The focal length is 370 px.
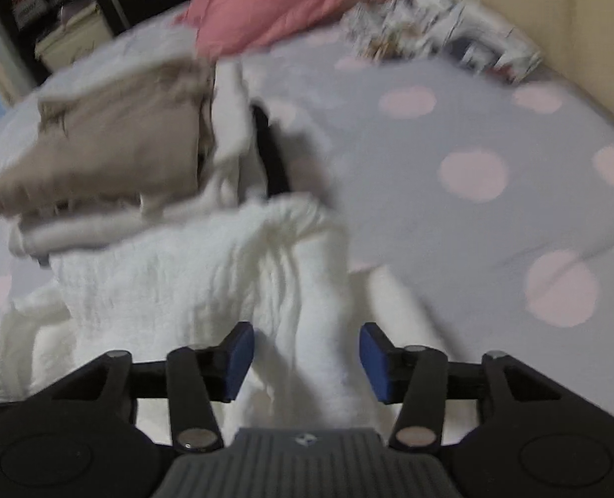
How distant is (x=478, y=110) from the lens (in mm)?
428

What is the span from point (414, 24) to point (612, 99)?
1.099 ft

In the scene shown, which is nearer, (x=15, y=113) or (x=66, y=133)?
(x=66, y=133)

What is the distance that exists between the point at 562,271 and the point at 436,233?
0.418ft

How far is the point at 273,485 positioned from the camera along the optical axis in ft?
0.155

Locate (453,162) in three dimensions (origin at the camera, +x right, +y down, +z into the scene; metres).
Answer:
(0.162, -0.096, 0.385)

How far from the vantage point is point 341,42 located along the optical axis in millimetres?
615

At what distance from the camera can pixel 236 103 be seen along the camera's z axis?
321 mm

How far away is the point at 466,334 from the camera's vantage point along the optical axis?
276 millimetres

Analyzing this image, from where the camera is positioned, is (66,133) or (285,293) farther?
(66,133)

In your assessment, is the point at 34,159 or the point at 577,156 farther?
the point at 577,156

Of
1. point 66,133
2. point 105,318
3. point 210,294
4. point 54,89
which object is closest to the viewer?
point 210,294

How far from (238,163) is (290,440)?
0.271 meters

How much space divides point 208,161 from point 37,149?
0.667 ft

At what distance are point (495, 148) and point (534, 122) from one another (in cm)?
8.6

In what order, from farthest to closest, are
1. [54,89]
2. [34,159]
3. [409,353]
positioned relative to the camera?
[54,89] → [34,159] → [409,353]

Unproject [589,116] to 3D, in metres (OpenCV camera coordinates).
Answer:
(0.384, -0.178, 0.376)

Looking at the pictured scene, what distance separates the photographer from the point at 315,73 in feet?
1.857

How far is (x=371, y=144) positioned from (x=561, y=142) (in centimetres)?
24.2

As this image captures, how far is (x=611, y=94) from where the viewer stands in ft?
1.095

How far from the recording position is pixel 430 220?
0.346 metres

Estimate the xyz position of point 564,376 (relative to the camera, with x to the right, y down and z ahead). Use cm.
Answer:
(20.2, 10.1, 23.0)

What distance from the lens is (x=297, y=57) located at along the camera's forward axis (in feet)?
2.023
